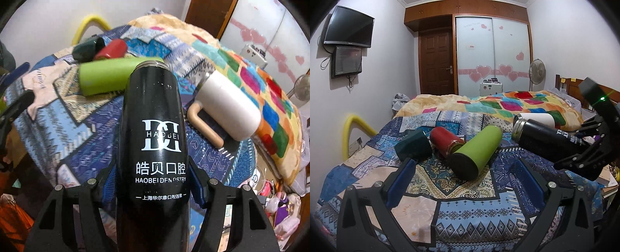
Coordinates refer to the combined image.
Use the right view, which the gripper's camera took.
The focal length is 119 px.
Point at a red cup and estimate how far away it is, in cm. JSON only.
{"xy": [445, 141], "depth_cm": 27.2}
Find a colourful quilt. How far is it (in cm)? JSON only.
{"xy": [513, 108], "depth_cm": 78.7}
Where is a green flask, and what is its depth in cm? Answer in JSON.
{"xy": [476, 149], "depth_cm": 22.4}
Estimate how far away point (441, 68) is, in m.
2.507
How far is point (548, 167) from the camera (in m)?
0.221
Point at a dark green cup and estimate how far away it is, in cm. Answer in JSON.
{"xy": [413, 146], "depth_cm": 26.5}
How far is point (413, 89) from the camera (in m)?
2.450
